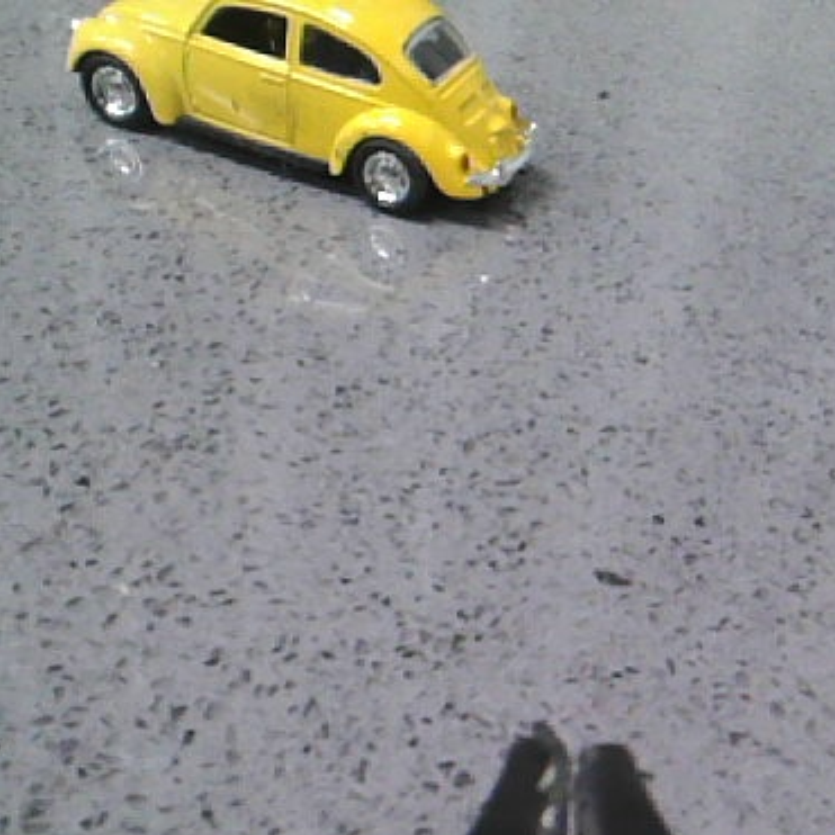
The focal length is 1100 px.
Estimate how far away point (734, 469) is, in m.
0.210
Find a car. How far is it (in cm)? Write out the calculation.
Position in the image: (304, 93)
Edge pixels: (91, 106), (518, 106)
Size in the image = 518 - 91 = 427 px
True size: about 10.3 cm
Depth = focal length * true size / size in the image = 1100 * 10.3 / 427 = 26.5 cm
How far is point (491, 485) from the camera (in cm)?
19.4
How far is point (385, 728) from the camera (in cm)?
15.2
